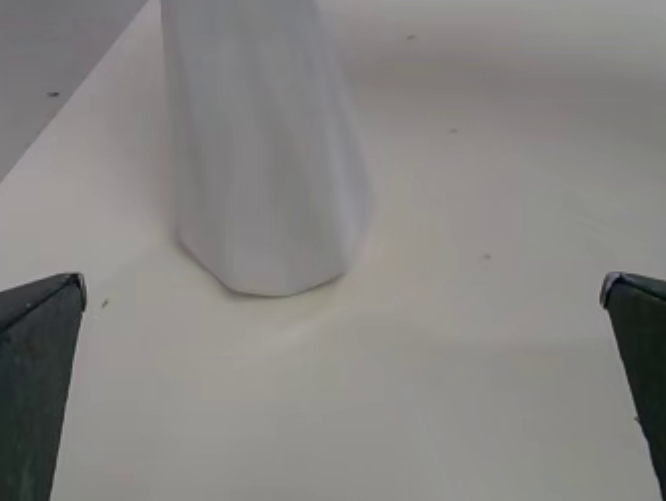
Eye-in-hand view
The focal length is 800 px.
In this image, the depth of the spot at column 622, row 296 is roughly 10.3 cm.
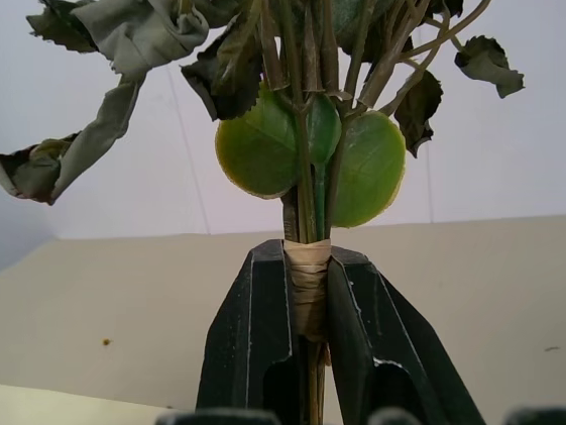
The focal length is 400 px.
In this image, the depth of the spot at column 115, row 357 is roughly 44.1 cm.
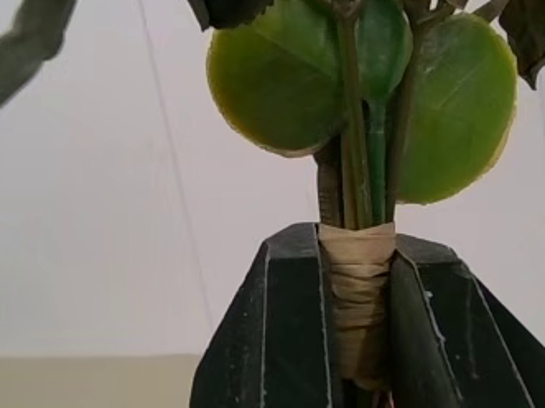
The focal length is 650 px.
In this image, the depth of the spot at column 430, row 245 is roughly 9.1 cm.
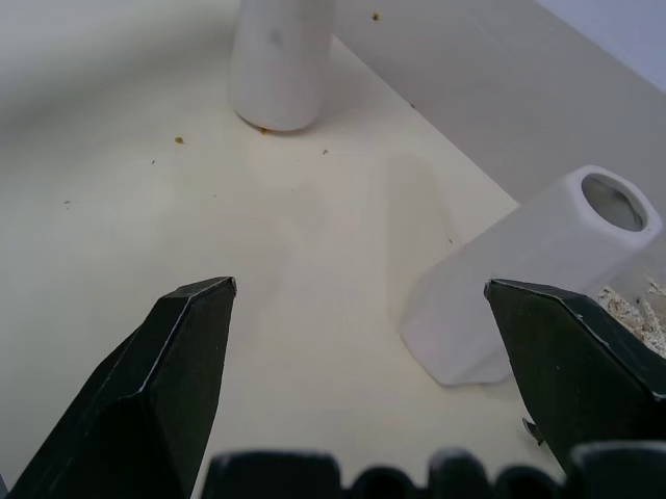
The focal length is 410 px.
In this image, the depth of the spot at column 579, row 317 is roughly 7.1 cm.
